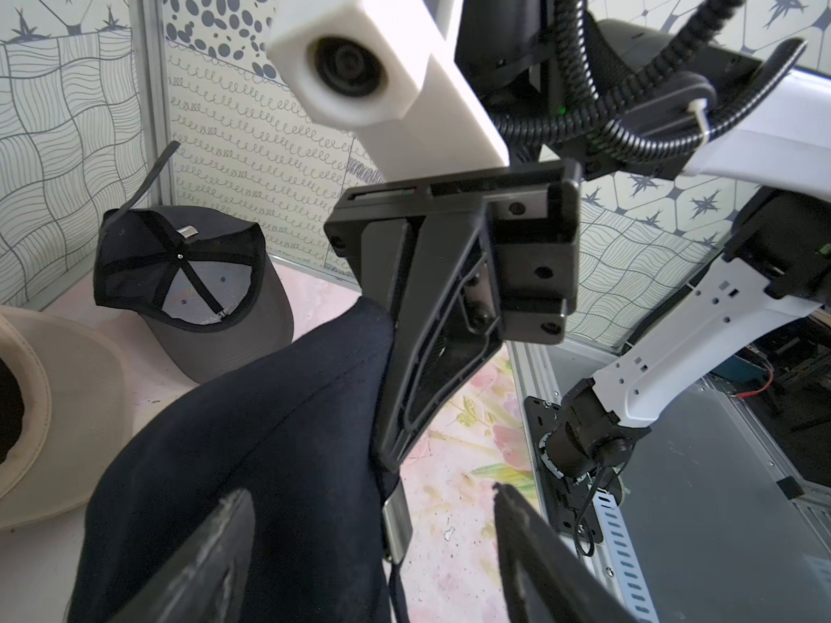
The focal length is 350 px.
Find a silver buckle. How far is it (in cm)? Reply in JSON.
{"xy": [398, 530], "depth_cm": 11.7}
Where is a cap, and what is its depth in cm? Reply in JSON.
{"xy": [3, 418], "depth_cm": 33.8}
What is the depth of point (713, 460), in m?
0.632
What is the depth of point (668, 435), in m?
0.645
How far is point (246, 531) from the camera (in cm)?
8.8
